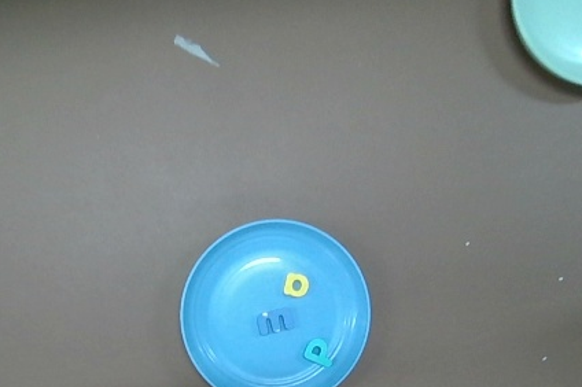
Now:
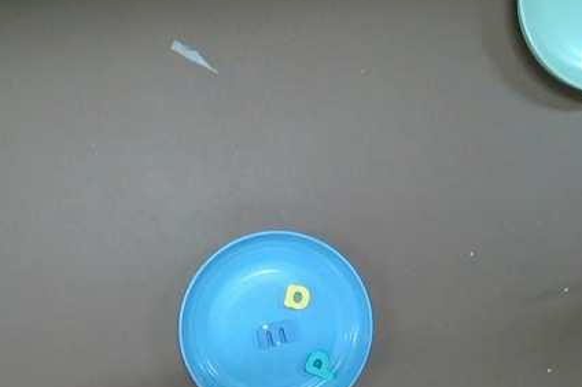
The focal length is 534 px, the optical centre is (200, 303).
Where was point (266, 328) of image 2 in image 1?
[266, 315]
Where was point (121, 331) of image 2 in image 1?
[124, 318]
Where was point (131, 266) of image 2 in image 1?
[133, 255]
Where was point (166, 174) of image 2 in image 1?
[169, 165]
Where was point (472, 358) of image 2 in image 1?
[469, 347]
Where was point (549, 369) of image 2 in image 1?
[545, 358]
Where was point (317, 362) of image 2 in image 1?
[316, 349]
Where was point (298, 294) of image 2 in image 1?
[297, 282]
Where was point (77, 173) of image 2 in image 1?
[82, 164]
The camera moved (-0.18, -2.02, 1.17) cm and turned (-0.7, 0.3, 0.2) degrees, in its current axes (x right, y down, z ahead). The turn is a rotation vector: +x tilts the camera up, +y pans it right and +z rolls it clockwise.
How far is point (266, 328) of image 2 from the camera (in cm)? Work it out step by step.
Same point in image 1: (266, 315)
Lens distortion: small
With the camera's turn undone = (266, 315) rotated by (0.7, -0.3, -0.2) degrees = (263, 308)
Shift in y = 308 − 328 = -20 px
Pixels from centre = 308 − 303 = 5 px
Depth = (focal length × move down − pixels from centre × move ahead) ÷ shift = (534 × (-2.02) − 5 × 1.17) ÷ (-20) = (-1078.68 − 5.85) ÷ (-20) = -1084.53 ÷ (-20) = 54.2 cm
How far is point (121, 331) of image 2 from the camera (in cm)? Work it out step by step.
Same point in image 1: (124, 318)
Lens distortion: small
With the camera's turn undone = (124, 318) rotated by (0.7, -0.3, -0.2) degrees = (121, 312)
Shift in y = 312 − 331 = -19 px
Pixels from centre = 312 − 303 = 9 px
Depth = (focal length × move down − pixels from centre × move ahead) ÷ shift = (534 × (-2.02) − 9 × 1.17) ÷ (-19) = (-1078.68 − 10.53) ÷ (-19) = -1089.21 ÷ (-19) = 57.3 cm
